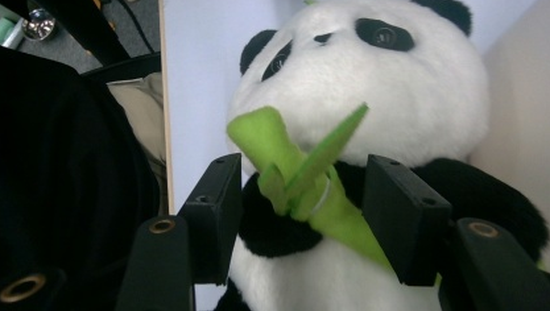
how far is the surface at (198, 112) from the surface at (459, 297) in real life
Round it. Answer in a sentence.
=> A string stretched from the surface at (459, 297) to the surface at (198, 112) would measure 22 cm.
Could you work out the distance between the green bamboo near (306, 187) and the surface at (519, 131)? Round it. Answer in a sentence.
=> A string stretched from the green bamboo near (306, 187) to the surface at (519, 131) would measure 20 cm.
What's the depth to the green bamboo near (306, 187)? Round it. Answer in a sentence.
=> The green bamboo near (306, 187) is at a depth of 10 cm.
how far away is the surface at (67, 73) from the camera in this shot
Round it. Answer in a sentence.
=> The surface at (67, 73) appears at a camera distance of 35 cm.
